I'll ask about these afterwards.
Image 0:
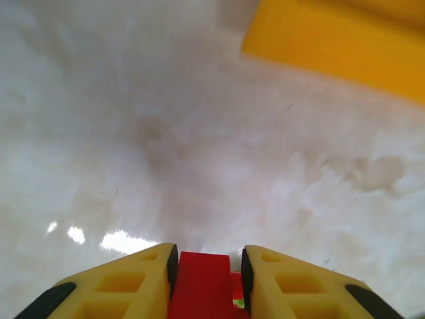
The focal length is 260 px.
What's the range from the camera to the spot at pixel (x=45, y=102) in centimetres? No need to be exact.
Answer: 13 centimetres
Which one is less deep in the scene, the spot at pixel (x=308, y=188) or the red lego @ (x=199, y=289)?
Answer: The red lego @ (x=199, y=289)
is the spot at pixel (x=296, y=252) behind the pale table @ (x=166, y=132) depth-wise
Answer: Yes
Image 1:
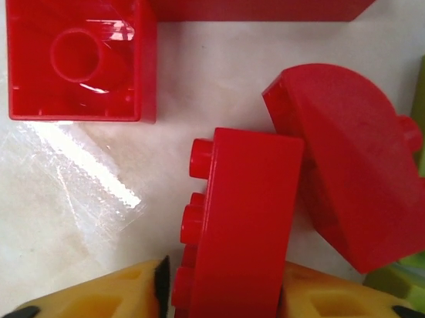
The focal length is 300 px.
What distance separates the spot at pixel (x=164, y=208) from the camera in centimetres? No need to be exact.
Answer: 10 centimetres
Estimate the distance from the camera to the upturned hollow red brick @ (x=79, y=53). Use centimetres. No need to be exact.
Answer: 8 centimetres
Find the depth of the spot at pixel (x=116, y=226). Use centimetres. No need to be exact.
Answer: 10 centimetres
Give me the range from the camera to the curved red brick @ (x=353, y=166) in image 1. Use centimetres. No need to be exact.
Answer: 6 centimetres
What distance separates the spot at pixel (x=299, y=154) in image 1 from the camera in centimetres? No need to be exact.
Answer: 7 centimetres
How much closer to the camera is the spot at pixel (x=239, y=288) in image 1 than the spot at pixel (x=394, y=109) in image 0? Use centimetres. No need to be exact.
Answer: 10 centimetres
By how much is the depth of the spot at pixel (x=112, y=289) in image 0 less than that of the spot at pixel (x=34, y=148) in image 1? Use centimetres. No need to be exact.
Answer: 3 centimetres
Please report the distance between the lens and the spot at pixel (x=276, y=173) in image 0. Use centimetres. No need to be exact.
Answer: 16 centimetres
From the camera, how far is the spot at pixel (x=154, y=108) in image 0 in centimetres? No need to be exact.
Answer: 14 centimetres
